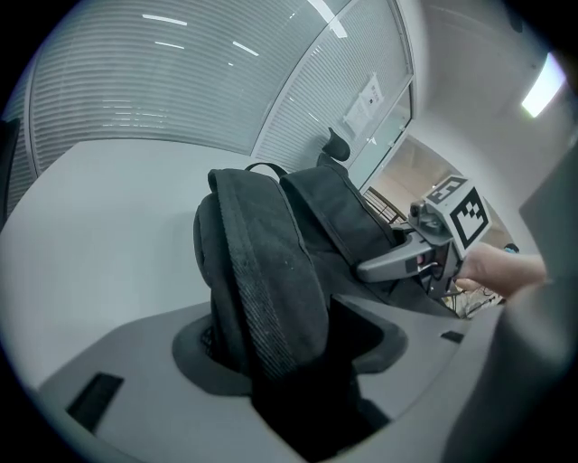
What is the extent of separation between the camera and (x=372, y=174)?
1.918 metres

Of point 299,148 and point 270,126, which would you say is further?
point 299,148

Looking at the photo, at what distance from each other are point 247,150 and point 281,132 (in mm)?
222

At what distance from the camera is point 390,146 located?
167.9 centimetres

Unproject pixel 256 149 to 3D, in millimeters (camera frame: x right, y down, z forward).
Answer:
(-178, -432, 654)

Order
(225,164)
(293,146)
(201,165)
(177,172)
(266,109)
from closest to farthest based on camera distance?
(177,172) → (201,165) → (225,164) → (266,109) → (293,146)

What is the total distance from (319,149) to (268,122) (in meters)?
0.482

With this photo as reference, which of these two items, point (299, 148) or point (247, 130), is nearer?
point (247, 130)

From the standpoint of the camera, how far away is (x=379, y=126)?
3.519 feet

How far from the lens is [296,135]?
73.2 centimetres

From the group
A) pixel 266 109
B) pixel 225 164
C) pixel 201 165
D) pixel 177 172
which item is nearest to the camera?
pixel 177 172

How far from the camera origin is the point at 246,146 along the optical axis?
2.005 feet

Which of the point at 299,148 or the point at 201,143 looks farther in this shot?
the point at 299,148

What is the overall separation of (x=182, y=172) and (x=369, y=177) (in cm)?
239.2

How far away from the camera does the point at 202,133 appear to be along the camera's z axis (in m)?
0.445

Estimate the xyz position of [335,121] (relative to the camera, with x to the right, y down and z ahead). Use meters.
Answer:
(0.320, -0.773, 0.788)

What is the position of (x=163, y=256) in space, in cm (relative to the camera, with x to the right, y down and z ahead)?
(-18.0, 3.7, 15.1)

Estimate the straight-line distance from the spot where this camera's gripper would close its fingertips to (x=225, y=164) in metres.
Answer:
0.512

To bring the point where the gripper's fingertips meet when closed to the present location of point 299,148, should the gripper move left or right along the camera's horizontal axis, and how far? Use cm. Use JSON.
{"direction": "right", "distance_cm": 5.2}

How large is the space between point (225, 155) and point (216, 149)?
0.062 m

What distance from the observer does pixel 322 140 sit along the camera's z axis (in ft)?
2.861

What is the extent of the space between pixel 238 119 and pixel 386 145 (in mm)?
2045

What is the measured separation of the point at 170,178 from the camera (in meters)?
0.254

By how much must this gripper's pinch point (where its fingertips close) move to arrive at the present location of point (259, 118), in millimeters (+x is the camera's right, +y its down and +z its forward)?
(-155, -595, 428)

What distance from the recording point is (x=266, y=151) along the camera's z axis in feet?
2.317

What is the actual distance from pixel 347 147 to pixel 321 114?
324 millimetres
